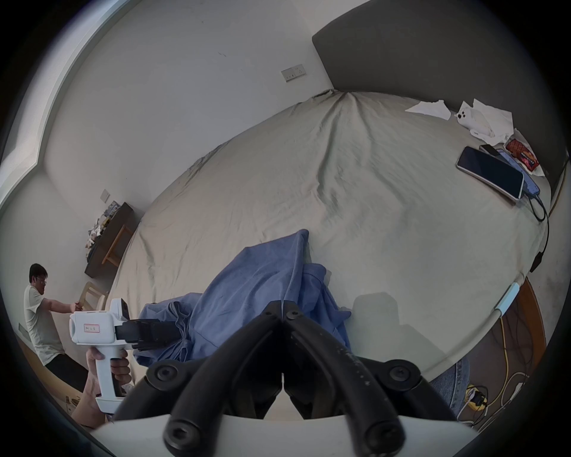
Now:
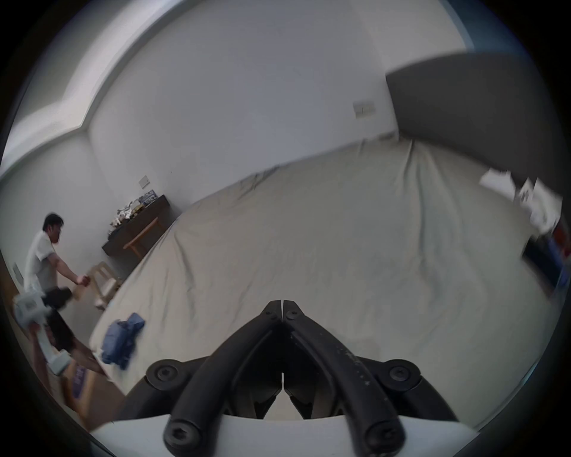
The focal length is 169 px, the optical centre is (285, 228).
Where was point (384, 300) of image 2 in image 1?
[281, 227]
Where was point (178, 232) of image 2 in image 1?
[142, 230]
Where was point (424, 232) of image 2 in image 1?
[329, 163]
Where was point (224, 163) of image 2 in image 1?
[171, 156]
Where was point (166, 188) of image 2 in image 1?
[125, 195]
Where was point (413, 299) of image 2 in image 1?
[308, 221]
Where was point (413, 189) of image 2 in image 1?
[328, 131]
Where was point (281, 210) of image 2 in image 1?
[216, 181]
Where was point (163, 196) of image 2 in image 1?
[125, 204]
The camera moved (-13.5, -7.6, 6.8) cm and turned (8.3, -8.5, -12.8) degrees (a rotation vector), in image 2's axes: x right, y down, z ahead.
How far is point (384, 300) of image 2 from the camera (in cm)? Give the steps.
Same point in image 1: (281, 227)
Lens distortion: too large to triangulate
Depth ≈ 24.2 cm
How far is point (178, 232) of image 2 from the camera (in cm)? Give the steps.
Same point in image 1: (142, 230)
Lens distortion: too large to triangulate
Depth ≈ 94.4 cm
